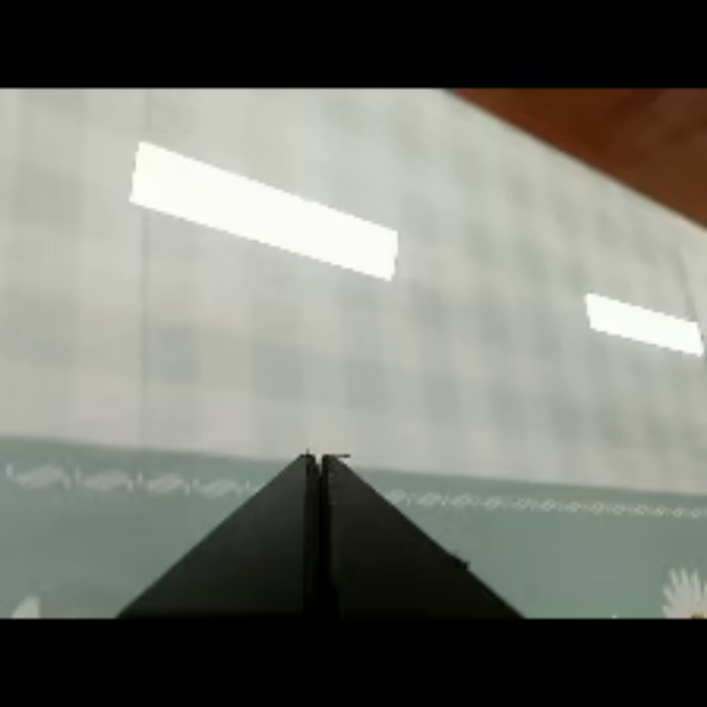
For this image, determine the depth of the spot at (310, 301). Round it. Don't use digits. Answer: fifty-four centimetres
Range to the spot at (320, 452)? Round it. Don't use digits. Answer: fifty centimetres
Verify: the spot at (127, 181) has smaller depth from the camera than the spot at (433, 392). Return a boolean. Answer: true
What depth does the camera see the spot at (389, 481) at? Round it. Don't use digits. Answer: fifty-three centimetres
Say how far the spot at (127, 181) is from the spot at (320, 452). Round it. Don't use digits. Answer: twenty-one centimetres
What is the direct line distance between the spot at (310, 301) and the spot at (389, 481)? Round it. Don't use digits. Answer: fourteen centimetres
